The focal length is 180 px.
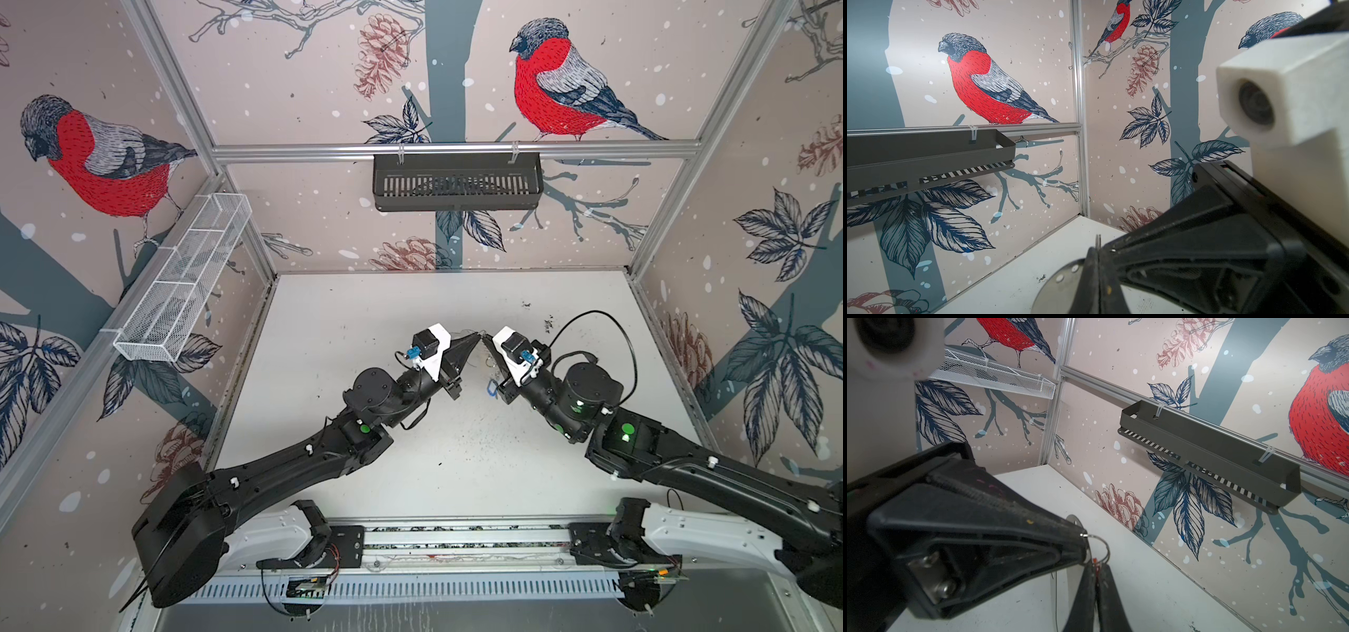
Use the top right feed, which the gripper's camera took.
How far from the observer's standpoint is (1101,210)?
882 mm

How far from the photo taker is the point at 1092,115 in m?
0.82

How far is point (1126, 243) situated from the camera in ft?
0.34

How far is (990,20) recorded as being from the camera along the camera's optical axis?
1.789ft

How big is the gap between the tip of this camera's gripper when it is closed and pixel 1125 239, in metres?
0.02

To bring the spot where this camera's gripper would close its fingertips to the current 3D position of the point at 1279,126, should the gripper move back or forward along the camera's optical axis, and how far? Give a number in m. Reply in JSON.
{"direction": "back", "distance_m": 0.032}

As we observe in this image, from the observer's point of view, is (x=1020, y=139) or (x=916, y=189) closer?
(x=916, y=189)

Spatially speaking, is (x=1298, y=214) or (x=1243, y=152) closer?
(x=1298, y=214)

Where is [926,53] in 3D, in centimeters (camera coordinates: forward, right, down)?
(43.9, -42.4, -23.4)

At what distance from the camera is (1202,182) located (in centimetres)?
12.9

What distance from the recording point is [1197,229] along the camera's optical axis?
0.09 m

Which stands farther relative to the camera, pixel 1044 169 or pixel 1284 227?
pixel 1044 169

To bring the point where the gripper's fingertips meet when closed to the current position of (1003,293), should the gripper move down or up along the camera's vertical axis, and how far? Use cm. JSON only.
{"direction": "down", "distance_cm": 30.8}

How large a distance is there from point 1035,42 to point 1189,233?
770mm

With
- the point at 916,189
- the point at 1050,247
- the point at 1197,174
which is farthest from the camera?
the point at 1050,247

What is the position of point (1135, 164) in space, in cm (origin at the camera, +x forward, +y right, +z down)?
(72.2, 15.8, 4.2)

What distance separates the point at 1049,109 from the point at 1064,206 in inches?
16.71

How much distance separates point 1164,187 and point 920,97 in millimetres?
769

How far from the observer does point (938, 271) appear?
0.48 meters

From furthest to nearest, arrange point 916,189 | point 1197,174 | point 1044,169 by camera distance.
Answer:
point 1044,169 → point 916,189 → point 1197,174

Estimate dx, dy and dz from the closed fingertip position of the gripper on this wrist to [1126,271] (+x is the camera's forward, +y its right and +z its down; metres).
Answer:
(0.008, 0.018, 0.013)

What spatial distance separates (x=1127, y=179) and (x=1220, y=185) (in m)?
0.65

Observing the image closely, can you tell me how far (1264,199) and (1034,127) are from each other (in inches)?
25.53

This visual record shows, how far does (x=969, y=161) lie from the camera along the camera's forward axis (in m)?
0.39

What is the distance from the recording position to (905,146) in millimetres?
380

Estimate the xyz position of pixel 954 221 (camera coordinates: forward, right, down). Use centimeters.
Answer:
(50.5, -40.7, 18.5)

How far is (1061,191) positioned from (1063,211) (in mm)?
89
